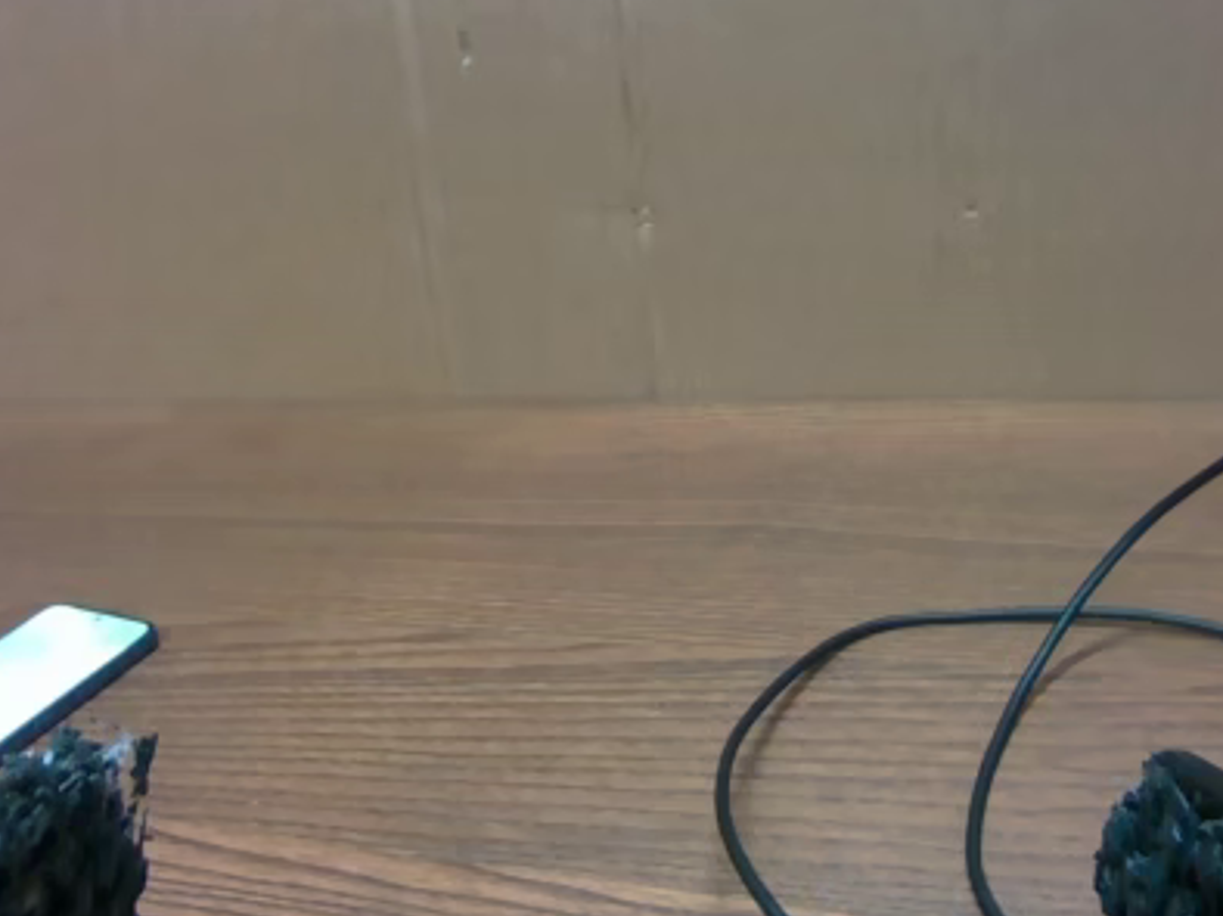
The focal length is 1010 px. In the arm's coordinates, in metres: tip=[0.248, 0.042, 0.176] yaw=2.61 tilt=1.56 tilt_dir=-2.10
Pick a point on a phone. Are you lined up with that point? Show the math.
Phone: at (23, 684)
Going straight down, the gripper lands: below the picture
Error right in the picture ≈ -0.292 m
Error up in the picture ≈ 0.273 m
Picture right, in the arm's axes = (cos(yaw), sin(yaw)) = (cos(2.61), sin(2.61)) = (-0.862, 0.507)
Picture up, in the arm's axes = (-sin(yaw), cos(yaw)) = (-0.507, -0.862)
Move = error right × picture right + error up × picture up = -0.292 × (-0.862, 0.507) + 0.273 × (-0.507, -0.862) = (0.113, -0.383) m
Goal = tip + move = (0.248, 0.042) + (0.113, -0.383) = (0.361, -0.341) m
Distance to move = √(0.113² + (-0.383)²) = 0.399 m
Lined up (within 0.02 m)? 0.399 ≥ 0.02, so no
